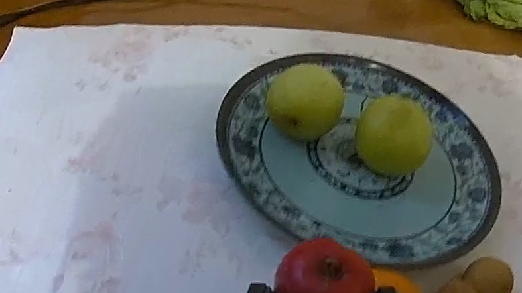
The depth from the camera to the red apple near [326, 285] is eleven centimetres.
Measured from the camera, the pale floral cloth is eighteen centimetres away.
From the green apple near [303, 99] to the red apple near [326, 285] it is fourteen centimetres.
